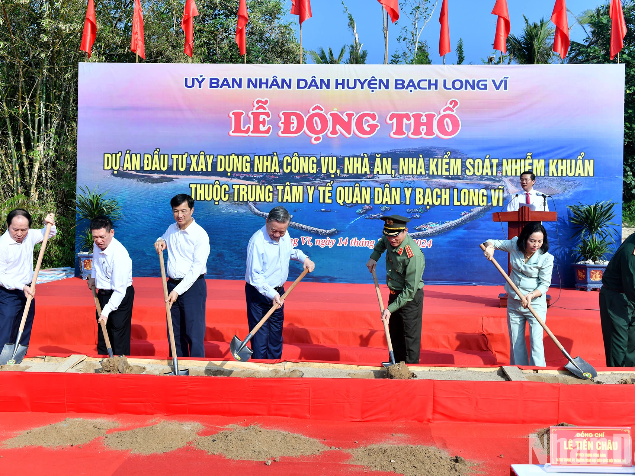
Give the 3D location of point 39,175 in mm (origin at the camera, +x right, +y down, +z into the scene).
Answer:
(-4823, -1083, 9165)

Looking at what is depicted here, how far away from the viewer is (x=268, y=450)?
278 centimetres

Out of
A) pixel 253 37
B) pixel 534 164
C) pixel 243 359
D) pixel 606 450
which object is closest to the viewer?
pixel 606 450

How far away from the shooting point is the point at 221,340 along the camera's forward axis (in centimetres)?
513

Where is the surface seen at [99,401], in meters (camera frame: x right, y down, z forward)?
(-1.34, 1.01, 3.26)

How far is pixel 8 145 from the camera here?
9166 millimetres

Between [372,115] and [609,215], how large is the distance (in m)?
3.41

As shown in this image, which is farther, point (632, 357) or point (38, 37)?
point (38, 37)

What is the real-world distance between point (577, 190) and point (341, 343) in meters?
4.18

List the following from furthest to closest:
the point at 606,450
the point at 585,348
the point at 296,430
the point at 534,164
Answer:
the point at 534,164
the point at 585,348
the point at 296,430
the point at 606,450

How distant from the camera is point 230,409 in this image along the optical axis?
3218 mm

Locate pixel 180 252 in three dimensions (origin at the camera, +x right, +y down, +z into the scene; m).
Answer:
(-1.03, 0.11, 3.98)

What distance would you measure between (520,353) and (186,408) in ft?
7.92

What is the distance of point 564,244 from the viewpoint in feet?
23.4

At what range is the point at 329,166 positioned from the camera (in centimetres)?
730

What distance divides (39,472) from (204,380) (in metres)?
0.96

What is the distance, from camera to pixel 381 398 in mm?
3183

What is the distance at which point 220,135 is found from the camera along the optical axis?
7413 mm

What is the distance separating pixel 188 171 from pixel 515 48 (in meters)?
11.1

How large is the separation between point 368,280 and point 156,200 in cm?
320

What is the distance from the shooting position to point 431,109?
7.22 metres

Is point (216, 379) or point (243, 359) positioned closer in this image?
point (216, 379)
